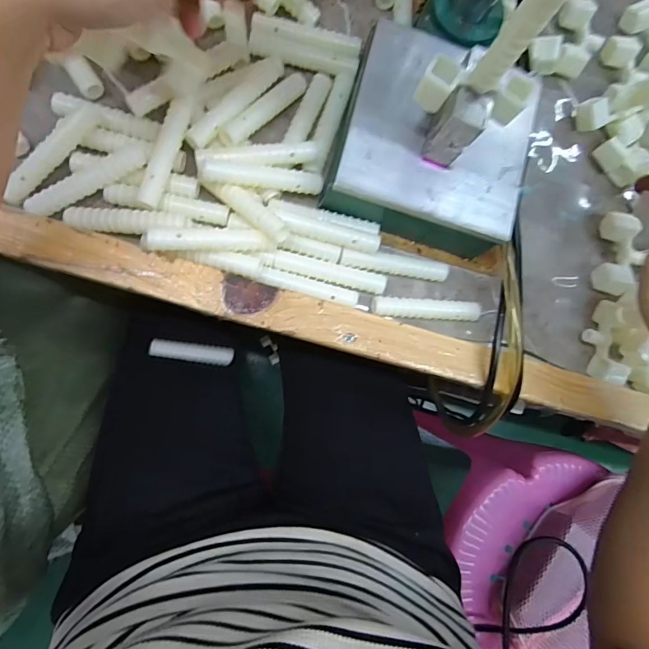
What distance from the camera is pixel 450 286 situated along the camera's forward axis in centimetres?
31.6

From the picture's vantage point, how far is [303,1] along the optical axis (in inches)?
11.69

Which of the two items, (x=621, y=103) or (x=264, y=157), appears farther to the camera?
(x=621, y=103)

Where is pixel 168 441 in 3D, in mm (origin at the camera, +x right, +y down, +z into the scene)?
(-156, 117, 414)

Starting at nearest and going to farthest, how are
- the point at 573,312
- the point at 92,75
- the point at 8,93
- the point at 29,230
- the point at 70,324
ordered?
the point at 8,93 < the point at 29,230 < the point at 92,75 < the point at 573,312 < the point at 70,324

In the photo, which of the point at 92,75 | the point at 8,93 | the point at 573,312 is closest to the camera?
the point at 8,93

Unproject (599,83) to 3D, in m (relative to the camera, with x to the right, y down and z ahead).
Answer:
(0.234, -0.205, 0.353)

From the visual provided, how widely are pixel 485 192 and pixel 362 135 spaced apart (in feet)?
0.292

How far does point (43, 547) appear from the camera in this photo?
0.351m

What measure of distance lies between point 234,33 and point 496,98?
0.190m

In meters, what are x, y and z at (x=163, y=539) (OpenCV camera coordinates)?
(-0.141, 0.188, 0.363)

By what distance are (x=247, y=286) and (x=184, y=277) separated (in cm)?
4.0

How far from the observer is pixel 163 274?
26.2cm

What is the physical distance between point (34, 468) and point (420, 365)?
0.331 metres

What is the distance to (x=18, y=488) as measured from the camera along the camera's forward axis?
0.332 m

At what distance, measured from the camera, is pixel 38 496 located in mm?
347

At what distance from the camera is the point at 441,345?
28.8 centimetres

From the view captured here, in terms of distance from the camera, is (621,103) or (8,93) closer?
(8,93)

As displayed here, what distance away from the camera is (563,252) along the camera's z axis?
34.1 centimetres

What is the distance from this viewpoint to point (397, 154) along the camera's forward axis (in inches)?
10.51

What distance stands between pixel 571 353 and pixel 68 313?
499mm

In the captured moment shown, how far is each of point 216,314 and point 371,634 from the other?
0.211 metres

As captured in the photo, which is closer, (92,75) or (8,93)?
(8,93)
